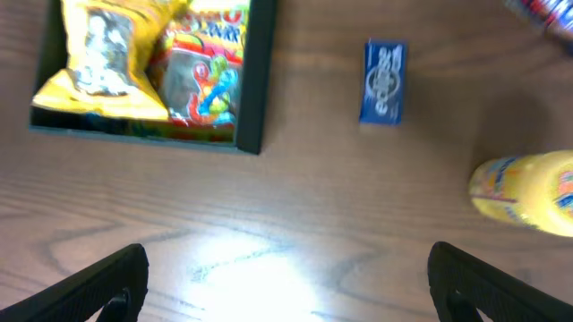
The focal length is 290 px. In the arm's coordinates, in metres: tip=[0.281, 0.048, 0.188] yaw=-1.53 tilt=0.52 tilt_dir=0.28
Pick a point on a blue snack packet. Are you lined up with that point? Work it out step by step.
Blue snack packet: at (385, 54)
Where the gripper would land: (311, 209)
Gap right in the image ≈ 0.070 m
Gap up in the image ≈ 0.148 m
Image right, in the arm's axes = (cos(yaw), sin(yaw)) = (cos(-1.53), sin(-1.53)) = (0.041, -0.999)
Image up, in the arm's axes = (-sin(yaw), cos(yaw)) = (0.999, 0.041)
Move = gap right × image right + gap up × image up = 0.070 × (0.041, -0.999) + 0.148 × (0.999, 0.041) = (0.151, -0.064) m
Target = tip + move = (0.281, 0.048) + (0.151, -0.064) = (0.432, -0.016) m
Length of the move = √(0.151² + (-0.064)²) = 0.164 m
Lined up (within 0.02 m)? 0.164 ≥ 0.02, so no
